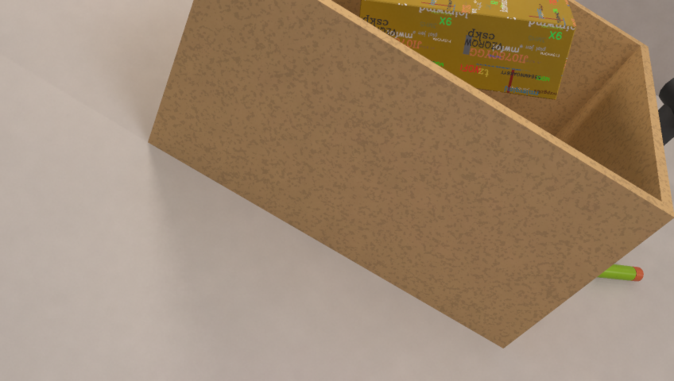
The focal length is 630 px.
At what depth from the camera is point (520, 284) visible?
569 millimetres

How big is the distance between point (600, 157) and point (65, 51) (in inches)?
21.41

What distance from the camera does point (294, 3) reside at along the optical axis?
46.7 centimetres

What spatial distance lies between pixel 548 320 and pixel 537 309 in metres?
0.12

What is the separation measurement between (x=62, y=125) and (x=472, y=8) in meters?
0.37

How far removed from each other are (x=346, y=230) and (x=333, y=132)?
0.11 meters

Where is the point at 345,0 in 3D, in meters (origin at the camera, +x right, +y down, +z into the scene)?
(0.010, -0.230, 0.765)

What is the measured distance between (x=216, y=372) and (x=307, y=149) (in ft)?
0.65

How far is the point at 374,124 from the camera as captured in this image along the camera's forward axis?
510 mm

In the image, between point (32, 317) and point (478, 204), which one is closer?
point (32, 317)

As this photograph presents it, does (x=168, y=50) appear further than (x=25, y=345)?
Yes

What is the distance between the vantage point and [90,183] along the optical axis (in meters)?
0.54

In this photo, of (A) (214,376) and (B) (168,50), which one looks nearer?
(A) (214,376)

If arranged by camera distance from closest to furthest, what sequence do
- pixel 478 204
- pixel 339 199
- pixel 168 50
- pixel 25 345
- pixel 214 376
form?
pixel 25 345 → pixel 214 376 → pixel 478 204 → pixel 339 199 → pixel 168 50

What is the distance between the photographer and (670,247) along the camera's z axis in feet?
2.91

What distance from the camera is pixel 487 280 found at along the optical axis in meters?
0.58

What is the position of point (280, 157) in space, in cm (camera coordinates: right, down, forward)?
(-5.0, -2.9, 56.2)

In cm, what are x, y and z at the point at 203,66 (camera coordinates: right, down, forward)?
(-11.1, -10.3, 52.6)

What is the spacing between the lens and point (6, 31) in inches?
24.18

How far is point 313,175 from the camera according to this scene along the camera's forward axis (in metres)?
0.56

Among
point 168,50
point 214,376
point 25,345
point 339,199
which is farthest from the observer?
point 168,50

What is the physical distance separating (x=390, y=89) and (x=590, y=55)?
345 millimetres

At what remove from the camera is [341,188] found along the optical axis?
1.847 feet
